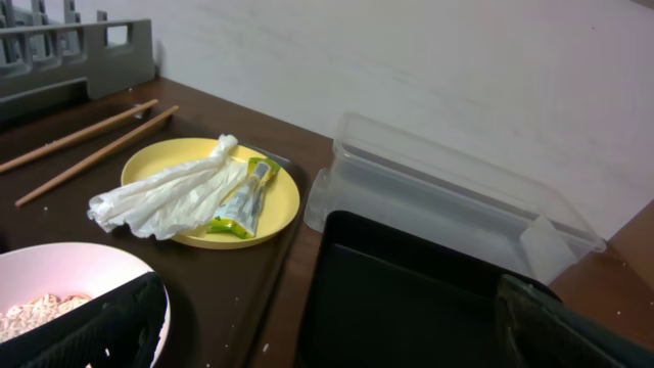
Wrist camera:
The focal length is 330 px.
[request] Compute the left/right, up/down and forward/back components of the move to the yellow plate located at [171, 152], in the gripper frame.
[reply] 183 mm to the left, 59 mm down, 297 mm forward
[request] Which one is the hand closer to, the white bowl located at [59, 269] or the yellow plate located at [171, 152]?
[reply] white bowl
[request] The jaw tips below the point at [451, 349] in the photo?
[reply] no
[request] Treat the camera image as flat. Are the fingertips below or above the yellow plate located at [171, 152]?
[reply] below
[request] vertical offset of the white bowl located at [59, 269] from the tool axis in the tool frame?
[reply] 71 mm down
